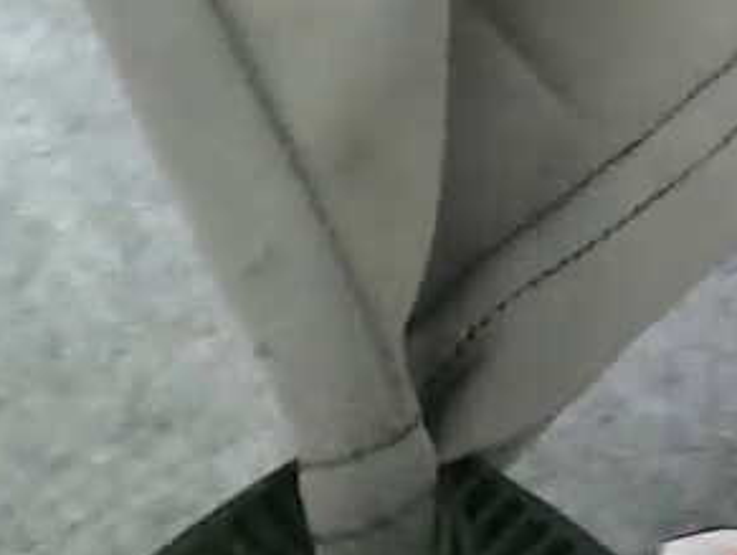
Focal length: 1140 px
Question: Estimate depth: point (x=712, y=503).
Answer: The range from the camera to point (x=712, y=503) is 0.229 m.

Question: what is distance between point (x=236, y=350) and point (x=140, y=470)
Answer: The real-world distance between point (x=236, y=350) and point (x=140, y=470) is approximately 0.036 m.

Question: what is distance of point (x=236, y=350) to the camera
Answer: The estimated depth of point (x=236, y=350) from the camera is 0.225 m.

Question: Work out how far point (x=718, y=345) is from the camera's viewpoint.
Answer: The camera is separated from point (x=718, y=345) by 0.213 m.

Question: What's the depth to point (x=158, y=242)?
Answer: The distance from the camera to point (x=158, y=242) is 0.217 m.

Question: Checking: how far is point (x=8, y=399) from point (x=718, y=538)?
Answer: The distance of point (x=8, y=399) from point (x=718, y=538) is about 0.145 m.

